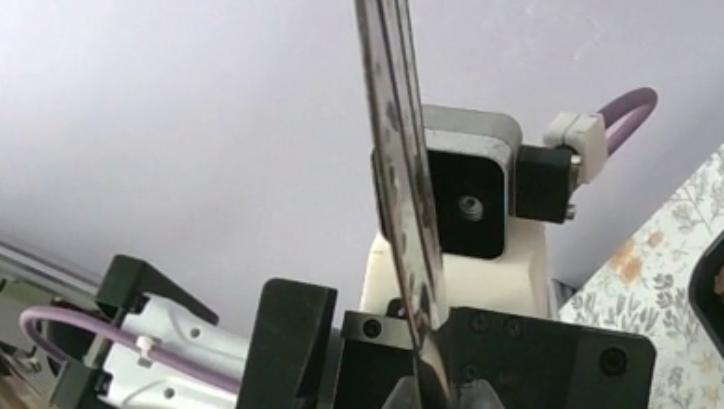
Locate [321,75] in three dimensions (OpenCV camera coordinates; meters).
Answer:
(-0.036, -0.120, 0.787)

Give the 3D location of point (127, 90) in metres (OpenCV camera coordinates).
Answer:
(-0.223, -0.108, 0.821)

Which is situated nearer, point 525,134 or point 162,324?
point 162,324

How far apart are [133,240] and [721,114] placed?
0.635 meters

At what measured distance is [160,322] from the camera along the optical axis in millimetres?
445

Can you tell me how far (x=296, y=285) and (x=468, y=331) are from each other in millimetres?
54

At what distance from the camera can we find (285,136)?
828 mm

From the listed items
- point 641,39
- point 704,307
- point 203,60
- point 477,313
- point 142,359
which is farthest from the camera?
point 203,60

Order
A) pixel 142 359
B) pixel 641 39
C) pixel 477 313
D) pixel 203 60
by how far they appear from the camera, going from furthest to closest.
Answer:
pixel 203 60
pixel 641 39
pixel 142 359
pixel 477 313

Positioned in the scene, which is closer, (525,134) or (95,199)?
(525,134)

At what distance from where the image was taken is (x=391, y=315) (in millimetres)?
257

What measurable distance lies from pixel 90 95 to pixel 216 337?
46.0cm

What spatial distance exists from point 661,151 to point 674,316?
197 mm

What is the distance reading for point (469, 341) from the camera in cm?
23.1

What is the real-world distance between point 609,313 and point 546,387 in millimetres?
573

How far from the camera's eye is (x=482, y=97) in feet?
2.553

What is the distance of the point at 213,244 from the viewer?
91.6 cm

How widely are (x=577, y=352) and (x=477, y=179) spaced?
0.059m

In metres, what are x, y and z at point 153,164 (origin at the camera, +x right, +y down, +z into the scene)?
(-0.211, -0.039, 0.865)

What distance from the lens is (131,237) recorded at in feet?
3.033

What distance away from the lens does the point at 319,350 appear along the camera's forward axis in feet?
0.765

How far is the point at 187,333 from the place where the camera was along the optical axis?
0.443 meters
